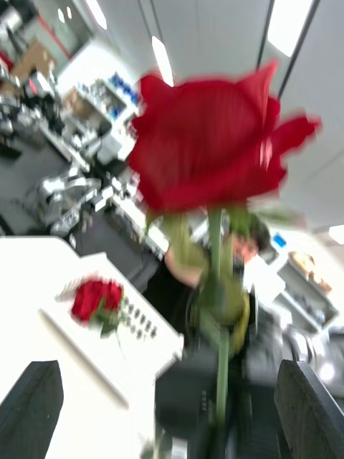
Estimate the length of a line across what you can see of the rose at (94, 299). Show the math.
Physical size ≈ 12.1 cm
Endpoints: (75, 295), (118, 306)
Size in the image = √((118 - 75)² + (306 - 295)²) = 44 px
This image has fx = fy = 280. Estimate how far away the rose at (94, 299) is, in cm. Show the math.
Depth = focal length · physical size / size in the image = 280 · 12.1 / 44 = 77.0 cm
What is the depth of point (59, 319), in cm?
61.2
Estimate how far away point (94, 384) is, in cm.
59.0
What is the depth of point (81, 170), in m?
2.260
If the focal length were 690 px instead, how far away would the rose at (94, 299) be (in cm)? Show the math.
Depth = focal length · physical size / size in the image = 690 · 12.1 / 44 = 189.8 cm
